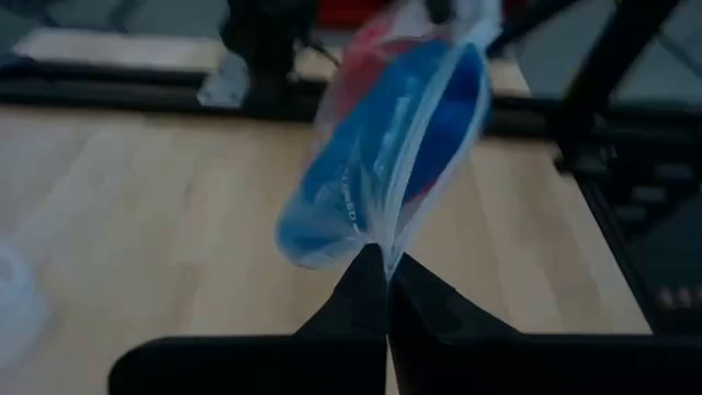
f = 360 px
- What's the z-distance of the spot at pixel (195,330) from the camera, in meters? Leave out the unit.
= 0.271
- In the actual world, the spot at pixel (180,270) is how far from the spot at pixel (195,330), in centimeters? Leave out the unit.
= 5.7
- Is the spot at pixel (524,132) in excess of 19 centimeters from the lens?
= yes
